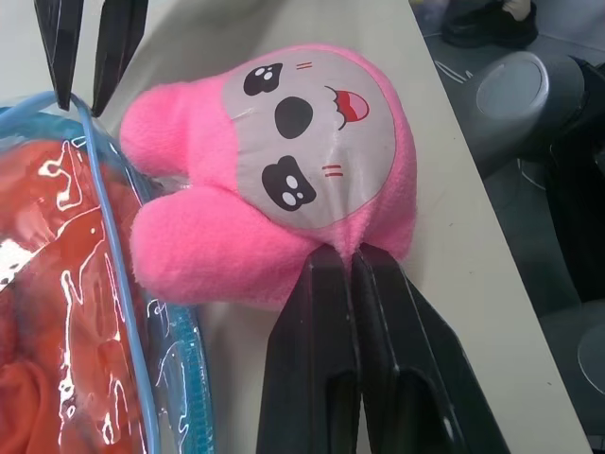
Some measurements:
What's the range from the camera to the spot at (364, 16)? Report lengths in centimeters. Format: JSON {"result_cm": 24.0}
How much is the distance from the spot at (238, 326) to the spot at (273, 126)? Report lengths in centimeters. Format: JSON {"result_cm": 9.0}
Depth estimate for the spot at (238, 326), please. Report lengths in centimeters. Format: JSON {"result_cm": 15.5}
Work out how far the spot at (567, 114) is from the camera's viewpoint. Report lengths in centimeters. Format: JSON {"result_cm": 31.1}
